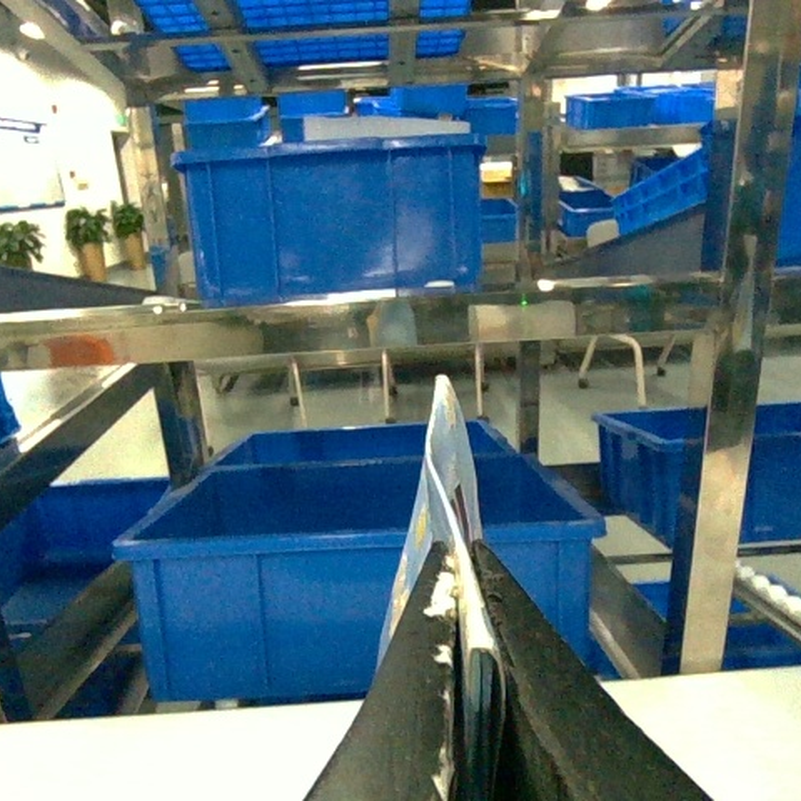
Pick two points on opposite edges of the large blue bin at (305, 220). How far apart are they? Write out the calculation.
True size: about 32.5 cm
Edges: (192, 229), (478, 208)
Apparent size = sqrt((478 - 192)^2 + (229 - 208)^2) = 287 px
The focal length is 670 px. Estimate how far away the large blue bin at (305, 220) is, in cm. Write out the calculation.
Depth = focal length * true size / apparent size = 670 * 32.5 / 287 = 75.9 cm
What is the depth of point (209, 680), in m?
0.66
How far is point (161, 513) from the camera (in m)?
0.76
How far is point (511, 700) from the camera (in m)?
0.07
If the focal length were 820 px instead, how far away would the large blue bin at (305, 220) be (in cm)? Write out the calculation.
Depth = focal length * true size / apparent size = 820 * 32.5 / 287 = 92.9 cm
